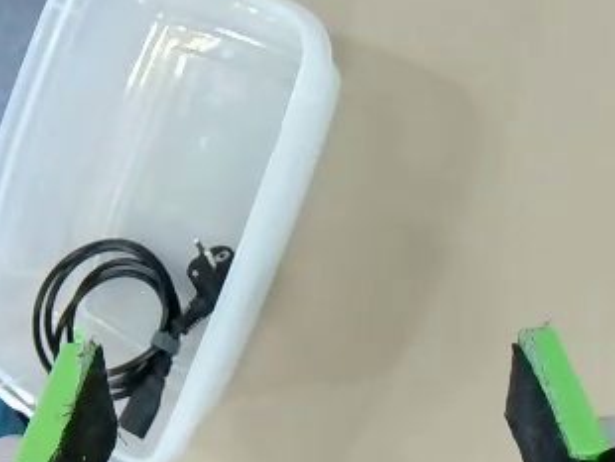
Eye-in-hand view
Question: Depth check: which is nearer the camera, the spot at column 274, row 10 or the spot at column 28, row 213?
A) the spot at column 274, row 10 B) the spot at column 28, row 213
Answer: A)

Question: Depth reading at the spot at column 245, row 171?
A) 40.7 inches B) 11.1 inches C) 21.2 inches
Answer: C)

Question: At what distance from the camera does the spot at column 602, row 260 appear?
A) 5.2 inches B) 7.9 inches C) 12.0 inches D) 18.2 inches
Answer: D)

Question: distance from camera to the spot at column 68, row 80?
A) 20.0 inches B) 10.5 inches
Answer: A)

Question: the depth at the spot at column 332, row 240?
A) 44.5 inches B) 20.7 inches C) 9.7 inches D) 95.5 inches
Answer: B)

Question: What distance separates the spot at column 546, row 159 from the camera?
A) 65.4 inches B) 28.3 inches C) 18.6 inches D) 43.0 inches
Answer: C)

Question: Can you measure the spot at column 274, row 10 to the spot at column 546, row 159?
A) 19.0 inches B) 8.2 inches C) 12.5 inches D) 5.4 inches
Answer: B)

